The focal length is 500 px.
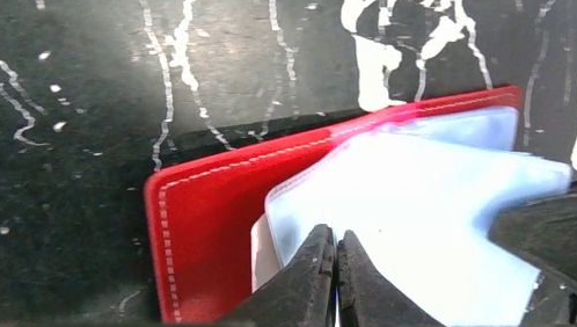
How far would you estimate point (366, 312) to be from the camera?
80 millimetres

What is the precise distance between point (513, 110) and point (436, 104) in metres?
0.04

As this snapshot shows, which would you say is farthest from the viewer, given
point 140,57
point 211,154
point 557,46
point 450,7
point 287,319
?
point 557,46

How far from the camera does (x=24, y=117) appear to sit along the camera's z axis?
12.1 cm

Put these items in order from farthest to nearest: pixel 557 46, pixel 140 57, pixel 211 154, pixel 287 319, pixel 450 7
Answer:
pixel 557 46 → pixel 450 7 → pixel 211 154 → pixel 140 57 → pixel 287 319

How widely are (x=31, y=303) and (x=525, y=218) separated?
0.15 metres

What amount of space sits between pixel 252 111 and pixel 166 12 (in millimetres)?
37

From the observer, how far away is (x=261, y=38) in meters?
0.14

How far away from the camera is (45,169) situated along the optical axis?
5.02 inches

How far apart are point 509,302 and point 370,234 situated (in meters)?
0.07

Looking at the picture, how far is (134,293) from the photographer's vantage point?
0.506 feet

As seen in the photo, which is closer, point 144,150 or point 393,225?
point 144,150

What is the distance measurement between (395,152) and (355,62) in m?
0.03

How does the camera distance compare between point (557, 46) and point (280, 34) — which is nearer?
point (280, 34)

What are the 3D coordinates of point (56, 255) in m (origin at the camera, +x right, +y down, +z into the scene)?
(-0.061, 0.024, 0.138)

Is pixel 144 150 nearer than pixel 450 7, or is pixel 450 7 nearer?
pixel 144 150

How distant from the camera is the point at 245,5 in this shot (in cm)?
13.5

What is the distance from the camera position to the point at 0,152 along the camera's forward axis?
0.12 meters

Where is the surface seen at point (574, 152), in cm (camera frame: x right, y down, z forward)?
(15.2, -0.6, 25.2)

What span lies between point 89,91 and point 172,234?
46mm

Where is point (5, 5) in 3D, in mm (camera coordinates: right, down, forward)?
(-58, -33, 110)

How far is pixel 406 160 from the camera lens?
0.545ft

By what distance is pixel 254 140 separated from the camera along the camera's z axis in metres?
0.15
